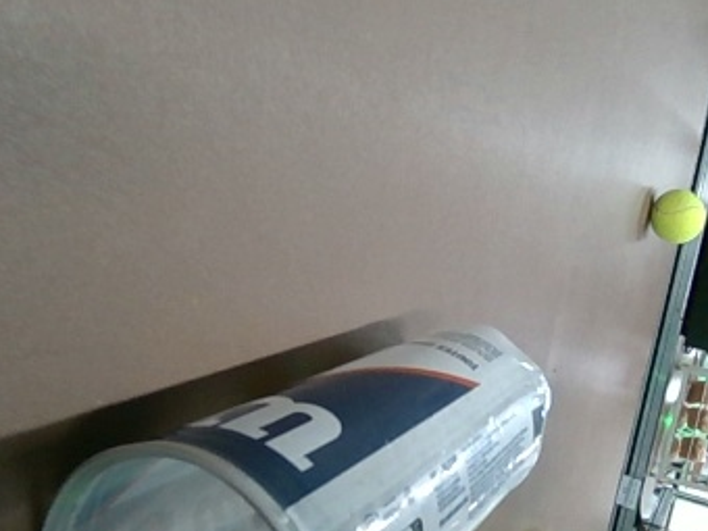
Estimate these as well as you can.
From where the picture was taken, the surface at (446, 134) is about 0.36 meters away.
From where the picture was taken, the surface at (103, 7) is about 0.18 meters away.
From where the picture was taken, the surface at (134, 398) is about 0.21 meters away.
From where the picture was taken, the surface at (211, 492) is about 0.23 meters away.
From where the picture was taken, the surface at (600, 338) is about 0.86 meters away.
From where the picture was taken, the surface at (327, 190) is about 0.28 meters away.
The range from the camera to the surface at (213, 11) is 0.21 meters.
